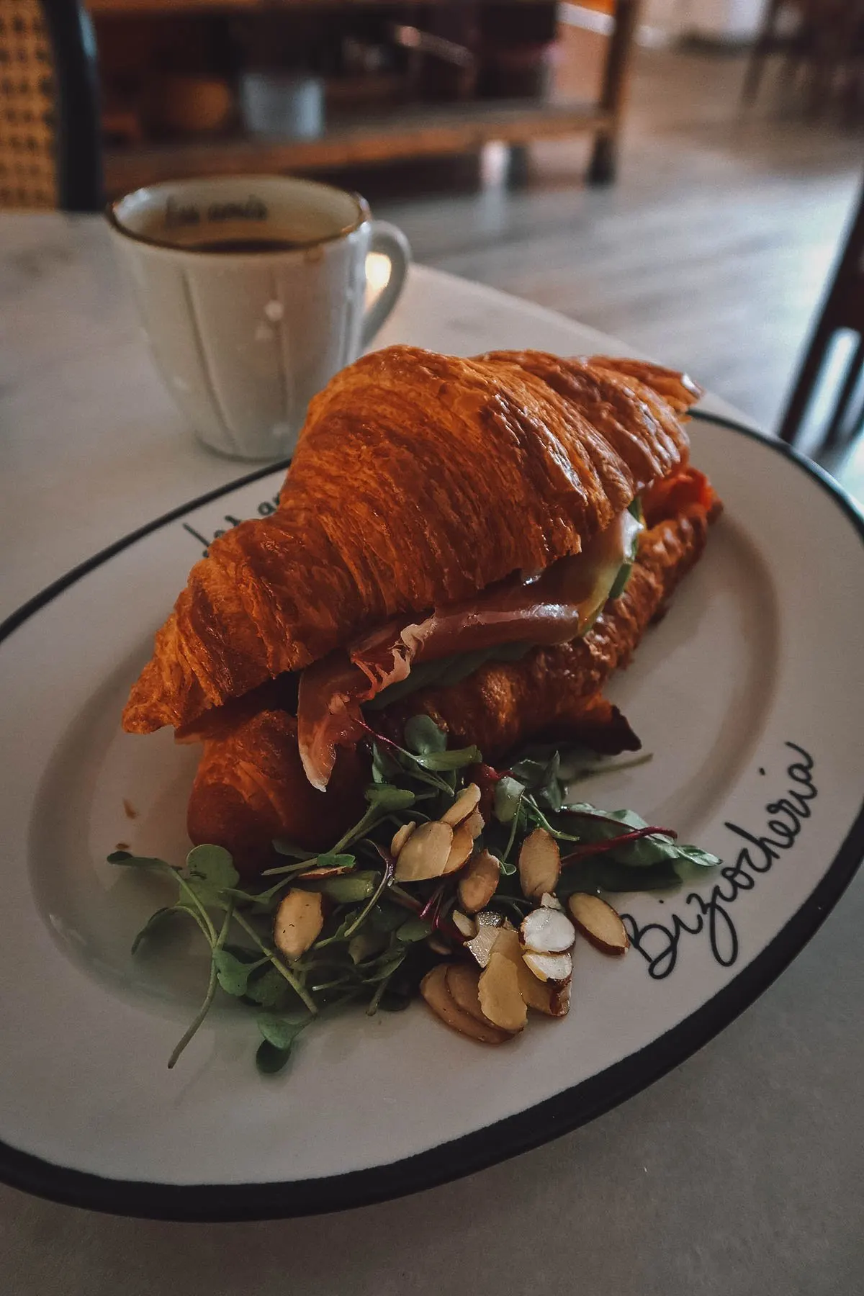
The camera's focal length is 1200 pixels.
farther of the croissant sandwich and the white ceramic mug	the white ceramic mug
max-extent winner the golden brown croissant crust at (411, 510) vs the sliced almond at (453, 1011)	the golden brown croissant crust
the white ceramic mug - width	8.5 cm
